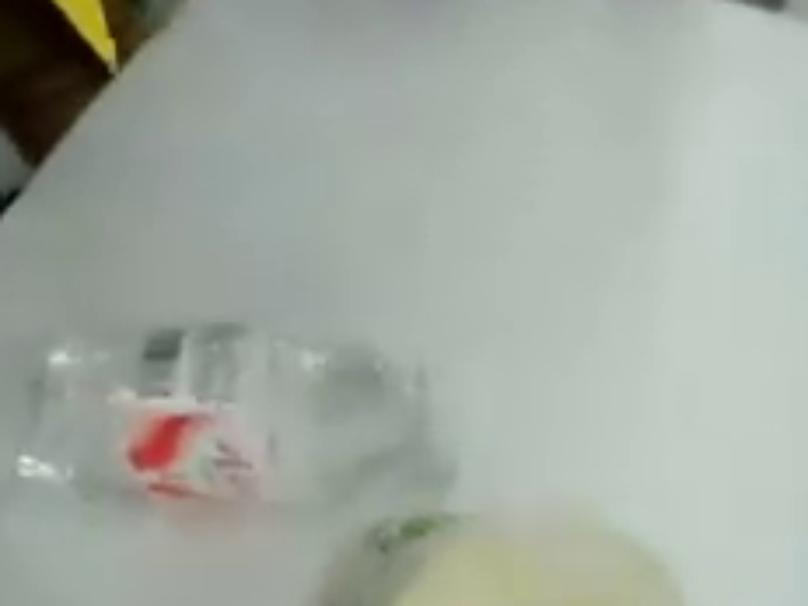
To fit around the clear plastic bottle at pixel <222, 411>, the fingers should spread 5.9 centimeters.
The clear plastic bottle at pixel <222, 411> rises 5.4 centimeters from the table.
